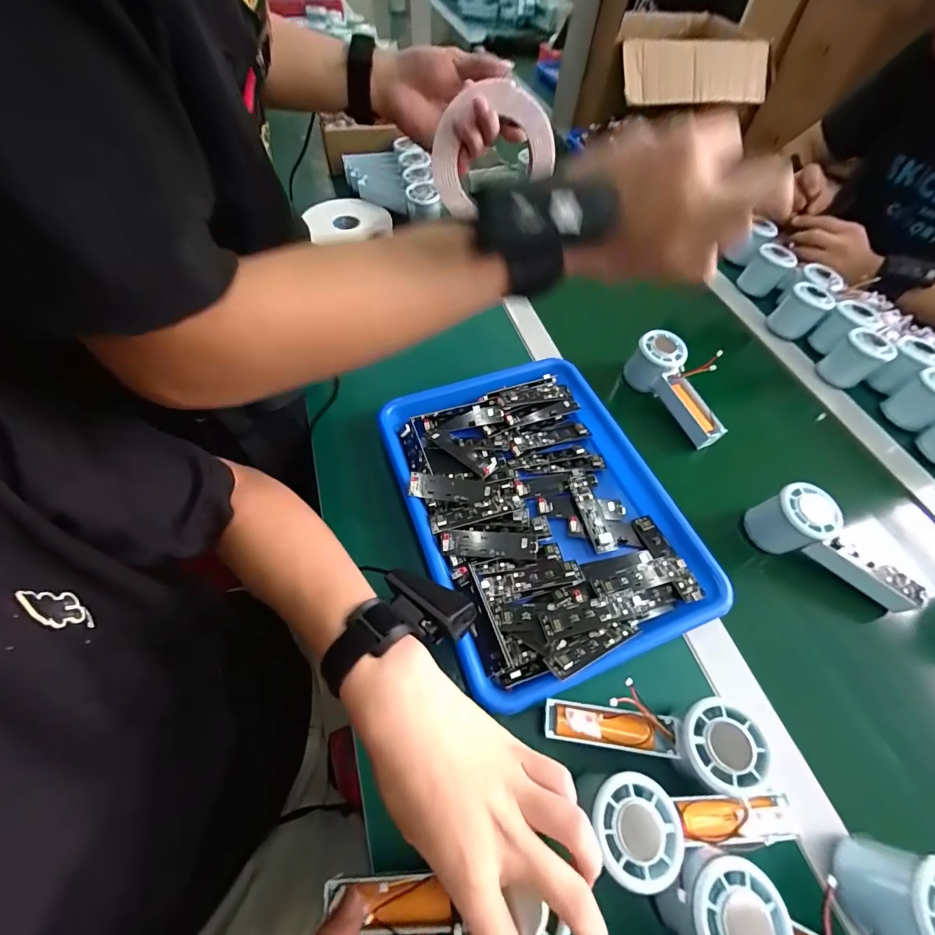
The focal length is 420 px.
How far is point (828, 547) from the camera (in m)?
0.384
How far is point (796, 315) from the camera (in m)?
0.580
